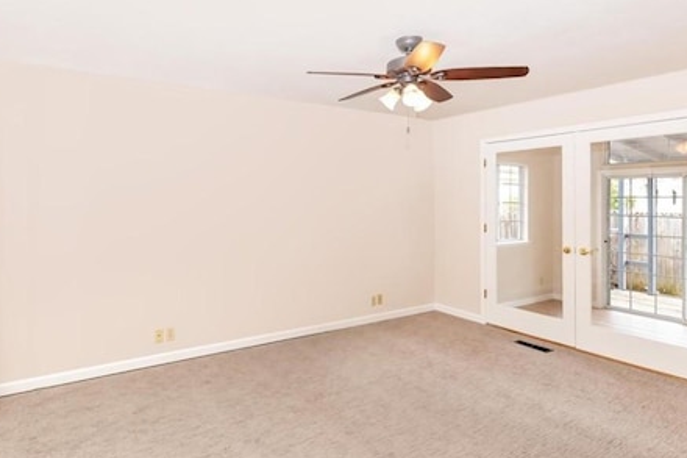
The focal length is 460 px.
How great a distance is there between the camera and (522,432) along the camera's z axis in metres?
2.89

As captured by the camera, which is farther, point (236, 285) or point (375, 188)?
point (375, 188)

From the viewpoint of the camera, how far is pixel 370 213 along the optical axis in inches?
211

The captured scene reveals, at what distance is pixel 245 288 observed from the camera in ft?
14.7

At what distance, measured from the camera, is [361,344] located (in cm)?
459

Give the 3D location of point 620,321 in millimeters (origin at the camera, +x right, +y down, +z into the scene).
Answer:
(2490, 826, 4239)

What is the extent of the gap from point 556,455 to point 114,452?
249 centimetres

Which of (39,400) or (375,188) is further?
(375,188)

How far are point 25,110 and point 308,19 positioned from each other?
2.34 m

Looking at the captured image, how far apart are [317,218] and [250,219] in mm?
788

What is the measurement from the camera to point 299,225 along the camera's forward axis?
4809mm

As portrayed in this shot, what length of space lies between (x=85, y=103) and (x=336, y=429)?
312cm

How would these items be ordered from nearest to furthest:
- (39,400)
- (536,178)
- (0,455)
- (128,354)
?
(0,455)
(39,400)
(128,354)
(536,178)

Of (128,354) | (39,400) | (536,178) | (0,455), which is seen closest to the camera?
(0,455)

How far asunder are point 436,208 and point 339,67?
111 inches

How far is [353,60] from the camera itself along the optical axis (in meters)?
3.32

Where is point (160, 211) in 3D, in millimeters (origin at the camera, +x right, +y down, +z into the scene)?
(-1615, -153, 3954)

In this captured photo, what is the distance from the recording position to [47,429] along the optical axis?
282cm

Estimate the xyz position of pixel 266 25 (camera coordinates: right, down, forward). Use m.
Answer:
(-0.47, -1.23, 2.73)

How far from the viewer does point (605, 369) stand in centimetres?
397

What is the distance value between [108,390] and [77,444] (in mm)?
813

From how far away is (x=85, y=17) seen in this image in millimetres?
2588

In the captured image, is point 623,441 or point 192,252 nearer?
point 623,441
